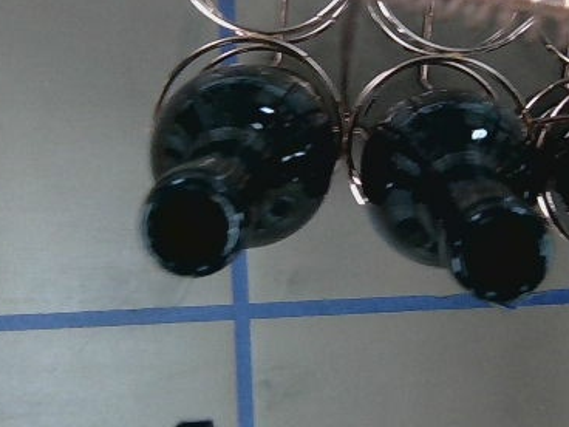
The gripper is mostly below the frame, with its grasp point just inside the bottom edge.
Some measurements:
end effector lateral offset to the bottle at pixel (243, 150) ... Left by 2.0 in
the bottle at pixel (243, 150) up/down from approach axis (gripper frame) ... Up by 2.2 in
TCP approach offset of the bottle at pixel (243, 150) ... 2.4 in
